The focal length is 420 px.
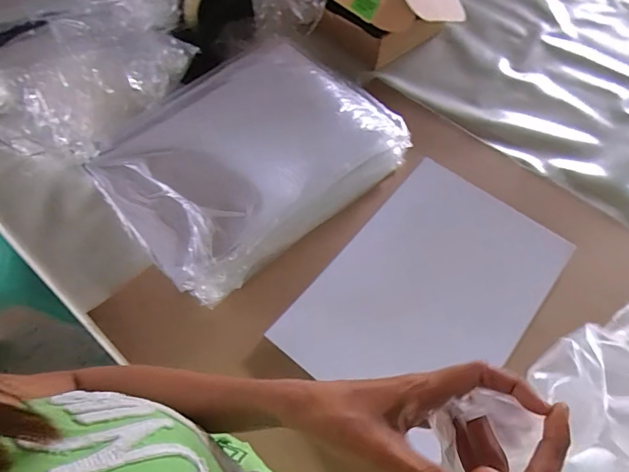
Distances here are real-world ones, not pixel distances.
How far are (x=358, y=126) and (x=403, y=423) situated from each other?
1.369 ft

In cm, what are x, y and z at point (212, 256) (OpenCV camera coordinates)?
(-12.7, 2.6, 52.8)

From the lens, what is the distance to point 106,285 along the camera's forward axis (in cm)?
59.9

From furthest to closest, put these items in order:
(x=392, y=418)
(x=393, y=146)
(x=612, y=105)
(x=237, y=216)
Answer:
(x=612, y=105)
(x=393, y=146)
(x=237, y=216)
(x=392, y=418)

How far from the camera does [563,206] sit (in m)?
0.656

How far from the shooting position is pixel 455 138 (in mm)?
731

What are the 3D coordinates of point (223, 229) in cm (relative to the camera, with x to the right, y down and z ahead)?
(-12.0, -0.9, 56.0)

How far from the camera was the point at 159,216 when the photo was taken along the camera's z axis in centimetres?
56.5

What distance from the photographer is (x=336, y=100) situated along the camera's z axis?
605mm

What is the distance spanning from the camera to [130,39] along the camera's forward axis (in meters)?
0.682

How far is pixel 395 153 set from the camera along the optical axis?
2.097 feet

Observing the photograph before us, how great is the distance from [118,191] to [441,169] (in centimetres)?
48.1

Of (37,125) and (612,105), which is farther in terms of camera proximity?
(612,105)

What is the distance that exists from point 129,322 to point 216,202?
0.202m

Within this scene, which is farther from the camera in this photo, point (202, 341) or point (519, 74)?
point (519, 74)

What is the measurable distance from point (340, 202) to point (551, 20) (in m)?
0.695

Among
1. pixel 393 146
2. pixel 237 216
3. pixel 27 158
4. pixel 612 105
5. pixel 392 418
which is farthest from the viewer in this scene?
pixel 612 105

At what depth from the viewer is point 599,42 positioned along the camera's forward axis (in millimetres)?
900

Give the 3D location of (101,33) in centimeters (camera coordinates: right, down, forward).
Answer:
(-34.3, -32.5, 68.0)

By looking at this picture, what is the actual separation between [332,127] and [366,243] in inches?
6.54

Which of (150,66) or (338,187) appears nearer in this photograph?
(338,187)

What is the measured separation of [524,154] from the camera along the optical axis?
715 mm

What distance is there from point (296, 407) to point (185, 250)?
304mm
